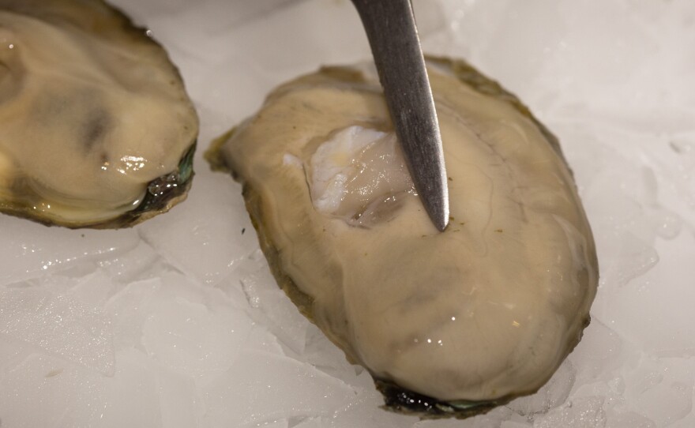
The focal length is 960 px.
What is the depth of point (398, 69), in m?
0.21
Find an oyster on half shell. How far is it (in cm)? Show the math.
Pixel: (393, 251)
Opposite edges: (264, 106), (567, 352)
Size in pixels = √((567 − 264)² + (352 − 106)²) = 390 px
Real size ≈ 8.0 cm
Depth = focal length × real size / size in pixels = 960 × 8.0 / 390 = 19.7 cm
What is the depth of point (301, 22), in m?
0.25
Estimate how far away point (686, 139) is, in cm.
24.6
